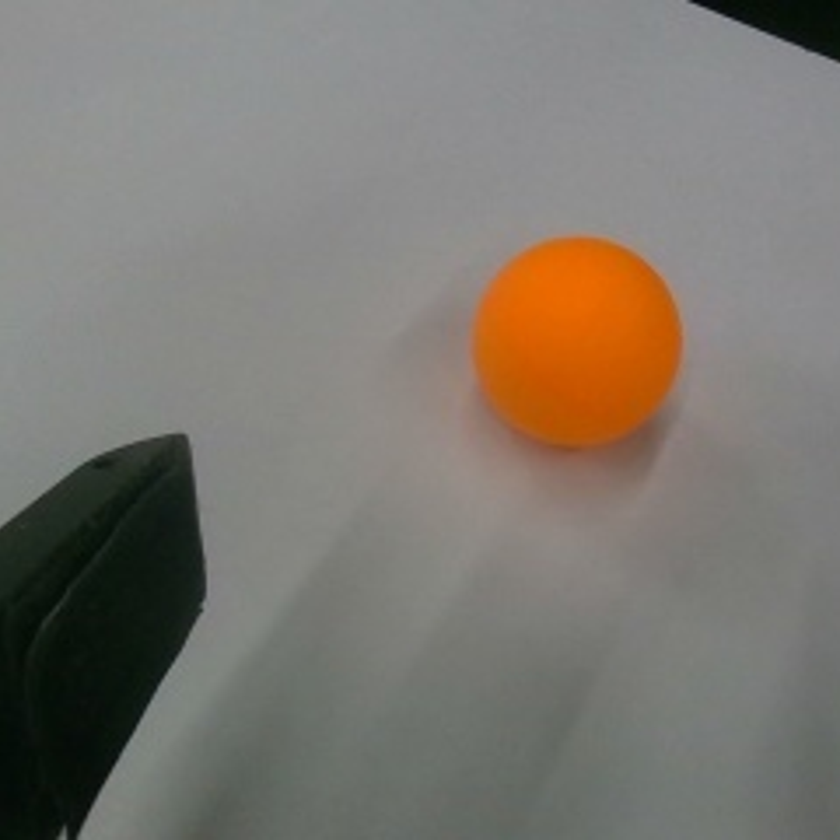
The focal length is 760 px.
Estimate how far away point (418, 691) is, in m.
0.12
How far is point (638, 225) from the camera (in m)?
0.20
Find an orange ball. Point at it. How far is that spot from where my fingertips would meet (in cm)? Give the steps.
Where the fingertips would meet: pixel (520, 470), depth ~ 11.4 cm
Orange ball: pixel (575, 341), depth ~ 13.2 cm
Ahead = object depth - fingertip depth = 13.2 - 11.4 = 1.8 cm
Right of the fingertips ~ 1.1 cm
Down from the fingertips ~ -2.1 cm
Total distance = sqrt(ahead**2 + right**2 + down**2) = sqrt(1.8**2 + 1.1**2 + (-2.1)**2) = 3.0 cm
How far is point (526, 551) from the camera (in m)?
0.14
